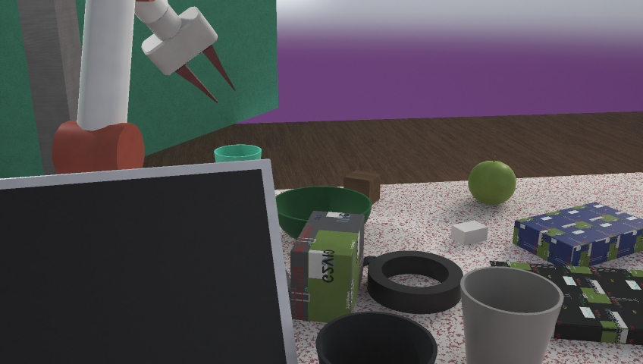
Is the separation between the cube near [364, 183] and the camera under 130 centimeters? Answer: yes
Let me check the distance from the block near [468, 233] to the box near [327, 266]. Answer: 27.9 centimeters
Which would the camera see as farther away: the box near [327, 266] or the block near [468, 233]? Answer: the block
How far into the scene is pixel [487, 169], counting from the camera? Answer: 90.9 centimeters
From where this photo was taken, how far away is pixel [537, 253]? Answer: 75.8 centimeters
